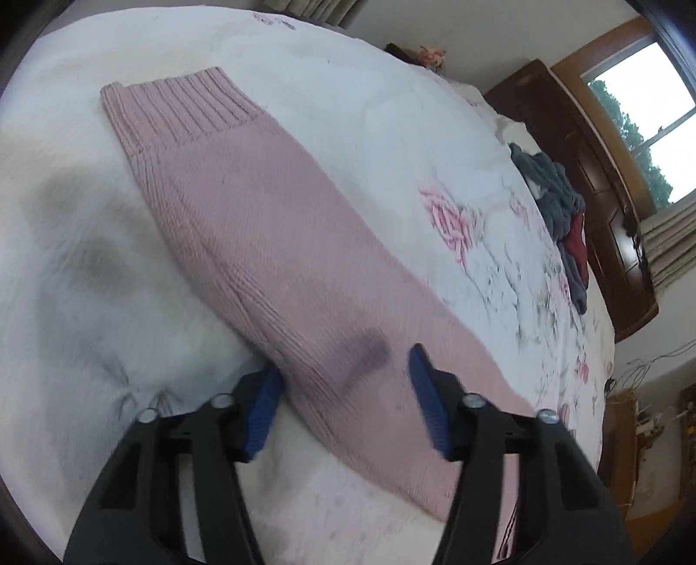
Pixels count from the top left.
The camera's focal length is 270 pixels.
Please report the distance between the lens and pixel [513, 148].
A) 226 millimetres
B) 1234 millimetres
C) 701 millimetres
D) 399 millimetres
C
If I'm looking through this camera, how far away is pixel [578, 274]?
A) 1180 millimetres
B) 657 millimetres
B
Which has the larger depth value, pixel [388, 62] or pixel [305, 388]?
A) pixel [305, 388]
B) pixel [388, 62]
B
